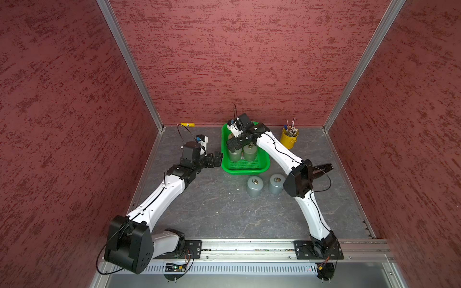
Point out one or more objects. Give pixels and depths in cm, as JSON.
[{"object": "pens in cup", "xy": [291, 131], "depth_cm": 97.7}, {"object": "black stapler", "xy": [324, 168], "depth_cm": 99.8}, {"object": "aluminium front rail", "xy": [227, 249], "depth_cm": 76.8}]
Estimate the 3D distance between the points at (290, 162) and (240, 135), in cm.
28.3
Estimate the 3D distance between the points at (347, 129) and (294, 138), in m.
0.325
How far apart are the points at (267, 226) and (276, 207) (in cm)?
10.2
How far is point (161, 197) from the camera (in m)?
0.493
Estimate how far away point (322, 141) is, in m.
1.174
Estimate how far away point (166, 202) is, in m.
0.506
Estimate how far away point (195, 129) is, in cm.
122.8
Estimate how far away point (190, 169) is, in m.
0.610
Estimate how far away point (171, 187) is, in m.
0.531
